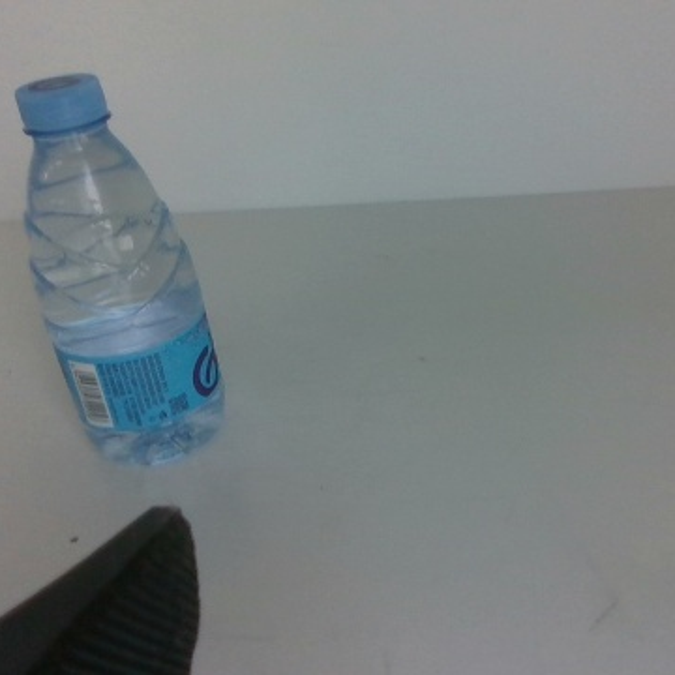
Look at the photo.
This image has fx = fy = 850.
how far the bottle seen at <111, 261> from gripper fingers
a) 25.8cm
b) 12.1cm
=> a)
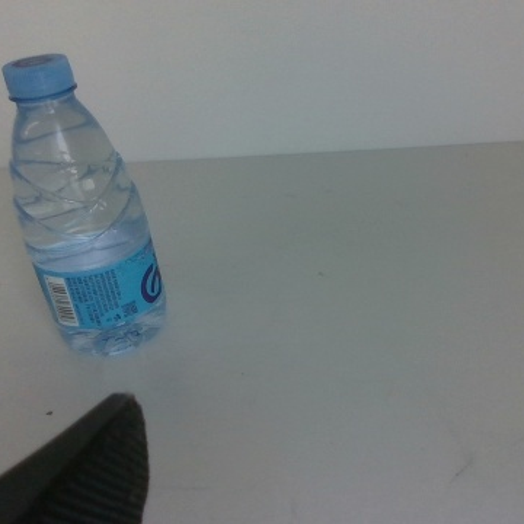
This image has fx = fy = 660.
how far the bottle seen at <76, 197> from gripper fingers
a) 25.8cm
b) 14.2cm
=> a)
